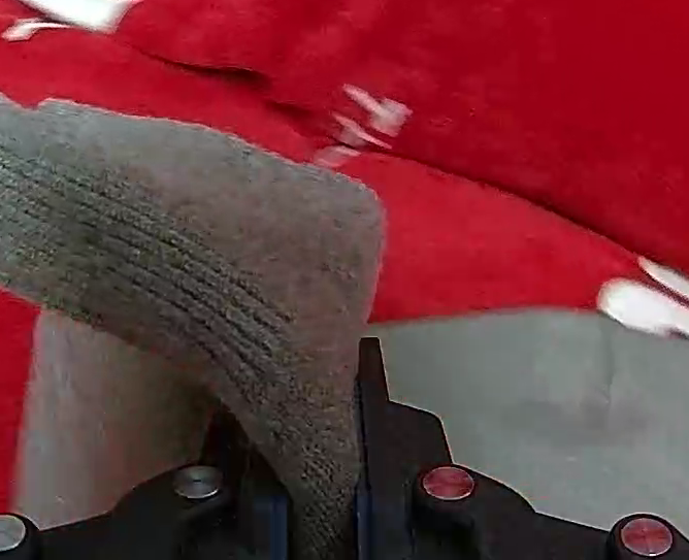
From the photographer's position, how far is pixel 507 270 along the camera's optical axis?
0.31 m

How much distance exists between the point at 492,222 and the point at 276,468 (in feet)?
0.89

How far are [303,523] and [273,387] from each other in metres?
0.02

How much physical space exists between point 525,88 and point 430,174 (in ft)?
0.28

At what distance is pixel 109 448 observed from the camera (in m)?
0.10

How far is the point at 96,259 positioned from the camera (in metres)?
0.07

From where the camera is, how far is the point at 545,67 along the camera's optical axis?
272 millimetres

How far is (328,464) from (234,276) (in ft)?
0.10

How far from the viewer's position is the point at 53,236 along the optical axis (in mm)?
71

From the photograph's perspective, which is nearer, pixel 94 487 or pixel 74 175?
pixel 74 175

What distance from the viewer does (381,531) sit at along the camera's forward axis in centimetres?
7.6

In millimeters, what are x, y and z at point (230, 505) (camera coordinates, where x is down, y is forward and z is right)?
(30, 78, -14)

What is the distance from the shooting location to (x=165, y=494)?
75mm

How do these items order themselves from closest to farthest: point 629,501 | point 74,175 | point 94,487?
point 74,175 → point 94,487 → point 629,501

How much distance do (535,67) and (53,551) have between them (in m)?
0.28

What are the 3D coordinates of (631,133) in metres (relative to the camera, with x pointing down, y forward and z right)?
(-0.065, 0.271, 0.135)

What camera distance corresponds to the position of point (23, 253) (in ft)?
0.23

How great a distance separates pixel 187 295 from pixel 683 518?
239 millimetres

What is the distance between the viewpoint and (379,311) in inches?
10.89

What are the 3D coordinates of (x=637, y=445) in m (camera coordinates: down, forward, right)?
(0.073, 0.243, 0.123)

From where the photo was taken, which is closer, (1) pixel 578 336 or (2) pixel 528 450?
(2) pixel 528 450

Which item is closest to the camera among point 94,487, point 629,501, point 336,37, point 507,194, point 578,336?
point 94,487
